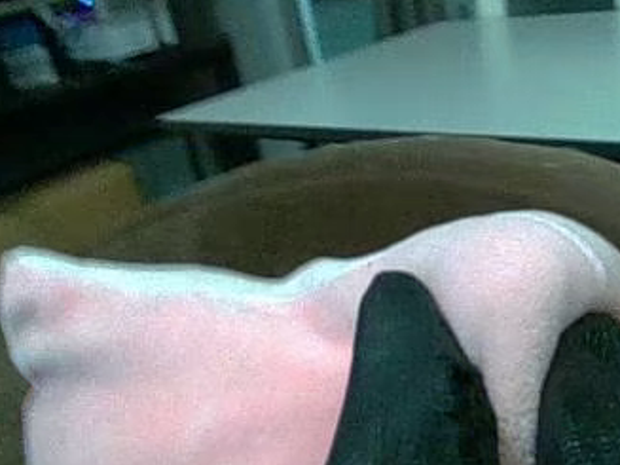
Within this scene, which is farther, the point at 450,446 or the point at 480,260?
the point at 480,260

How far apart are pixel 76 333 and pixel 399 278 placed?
0.239 ft

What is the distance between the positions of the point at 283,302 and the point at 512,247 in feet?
0.174

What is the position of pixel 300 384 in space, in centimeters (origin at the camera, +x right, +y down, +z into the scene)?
(-0.1, 2.2, 11.4)

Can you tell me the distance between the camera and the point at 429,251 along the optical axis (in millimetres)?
96

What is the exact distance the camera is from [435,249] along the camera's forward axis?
9.5cm

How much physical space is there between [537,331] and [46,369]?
9.9 cm

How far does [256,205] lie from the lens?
2.717 ft

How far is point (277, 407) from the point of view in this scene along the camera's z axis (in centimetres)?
11.4

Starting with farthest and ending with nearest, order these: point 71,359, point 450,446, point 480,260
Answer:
point 71,359 > point 480,260 > point 450,446

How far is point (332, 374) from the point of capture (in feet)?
0.367

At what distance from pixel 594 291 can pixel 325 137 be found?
865 millimetres

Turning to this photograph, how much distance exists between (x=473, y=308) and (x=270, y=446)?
4.6 centimetres

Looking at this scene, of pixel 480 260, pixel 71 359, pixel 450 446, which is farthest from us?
pixel 71 359

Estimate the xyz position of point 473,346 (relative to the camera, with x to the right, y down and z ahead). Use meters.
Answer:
(0.016, 0.011, 0.076)

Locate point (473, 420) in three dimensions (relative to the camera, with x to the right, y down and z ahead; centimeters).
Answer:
(1.4, 1.6, 6.6)

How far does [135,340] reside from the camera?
0.447 ft

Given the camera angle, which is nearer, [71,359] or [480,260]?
[480,260]

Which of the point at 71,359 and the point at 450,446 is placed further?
the point at 71,359

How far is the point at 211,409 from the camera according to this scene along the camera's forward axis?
121 millimetres

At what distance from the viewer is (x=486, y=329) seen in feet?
0.249

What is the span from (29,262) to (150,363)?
4.1cm

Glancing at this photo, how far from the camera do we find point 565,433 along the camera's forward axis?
6.3 centimetres
